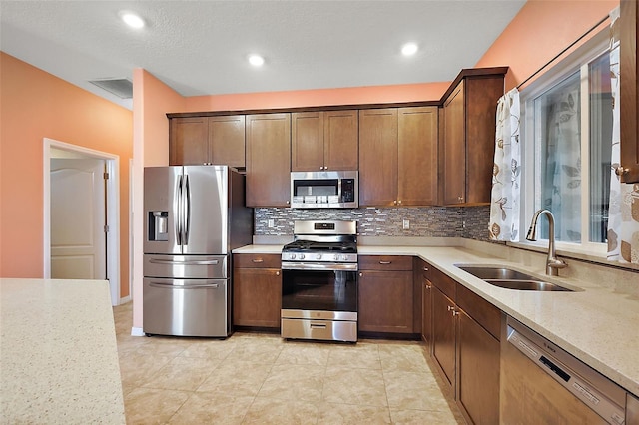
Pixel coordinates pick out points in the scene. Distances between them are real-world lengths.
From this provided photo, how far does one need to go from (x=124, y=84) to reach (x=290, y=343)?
3.42 metres

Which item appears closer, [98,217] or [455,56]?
[455,56]

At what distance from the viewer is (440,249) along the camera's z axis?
303cm

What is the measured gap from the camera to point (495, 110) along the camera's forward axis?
7.66 feet

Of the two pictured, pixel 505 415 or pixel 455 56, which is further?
pixel 455 56

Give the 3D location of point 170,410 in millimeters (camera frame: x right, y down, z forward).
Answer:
(-956, 1270, 1880)

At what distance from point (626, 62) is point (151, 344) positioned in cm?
363

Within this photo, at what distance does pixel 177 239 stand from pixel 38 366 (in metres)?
2.39

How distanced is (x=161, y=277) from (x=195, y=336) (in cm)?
68

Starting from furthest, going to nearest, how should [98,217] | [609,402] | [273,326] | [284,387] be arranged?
[98,217]
[273,326]
[284,387]
[609,402]

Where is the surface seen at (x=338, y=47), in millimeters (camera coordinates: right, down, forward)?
(174, -1480, 2629)

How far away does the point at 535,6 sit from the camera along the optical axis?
1.97 metres

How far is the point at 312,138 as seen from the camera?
3.24 m

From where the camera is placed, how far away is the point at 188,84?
335 centimetres

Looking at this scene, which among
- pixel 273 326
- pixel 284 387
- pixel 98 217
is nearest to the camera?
pixel 284 387

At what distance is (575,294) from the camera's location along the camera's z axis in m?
1.32

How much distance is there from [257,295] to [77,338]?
7.52 feet

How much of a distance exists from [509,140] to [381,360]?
6.57 feet

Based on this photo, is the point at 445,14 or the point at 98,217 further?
the point at 98,217

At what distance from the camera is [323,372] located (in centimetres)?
232

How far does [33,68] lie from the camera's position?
2902 millimetres

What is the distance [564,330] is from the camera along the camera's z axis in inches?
36.2

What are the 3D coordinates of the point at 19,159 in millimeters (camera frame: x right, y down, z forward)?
(-2828, -503, 2766)
